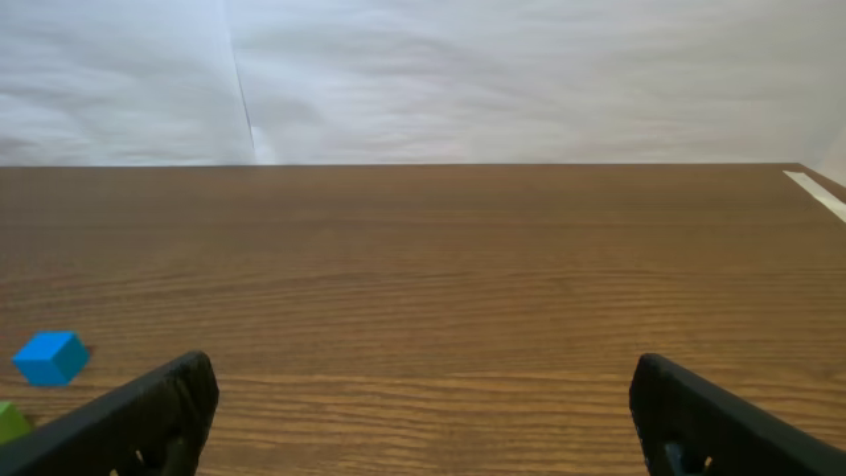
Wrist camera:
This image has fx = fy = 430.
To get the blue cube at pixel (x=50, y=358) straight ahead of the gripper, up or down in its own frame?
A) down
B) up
A
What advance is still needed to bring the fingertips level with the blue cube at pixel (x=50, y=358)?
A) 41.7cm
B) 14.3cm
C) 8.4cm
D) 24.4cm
B
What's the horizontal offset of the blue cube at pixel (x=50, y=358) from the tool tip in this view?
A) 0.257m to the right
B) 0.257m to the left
B
